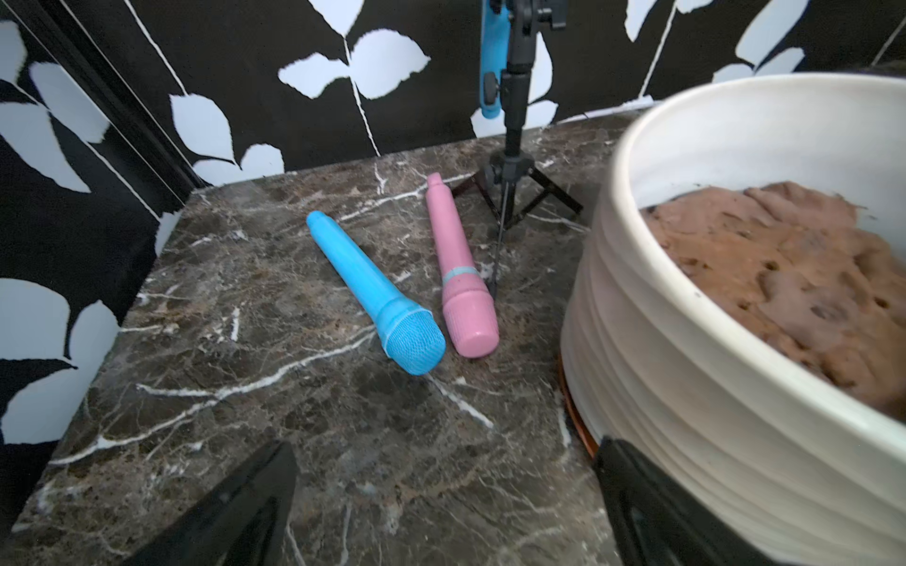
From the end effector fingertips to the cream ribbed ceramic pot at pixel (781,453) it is 10.1 centimeters.
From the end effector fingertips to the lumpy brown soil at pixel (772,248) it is 21.4 centimeters.
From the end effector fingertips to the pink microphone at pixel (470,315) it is 16.2 centimeters.
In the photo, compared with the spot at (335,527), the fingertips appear higher.
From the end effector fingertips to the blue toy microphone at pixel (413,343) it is 15.8 centimeters.
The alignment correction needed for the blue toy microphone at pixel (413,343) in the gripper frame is 2.5 centimeters to the left and 7.1 centimeters down.
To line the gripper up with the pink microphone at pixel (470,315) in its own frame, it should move 2.0 centimeters to the right and 5.4 centimeters down.
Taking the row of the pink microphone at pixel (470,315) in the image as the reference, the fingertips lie below it.
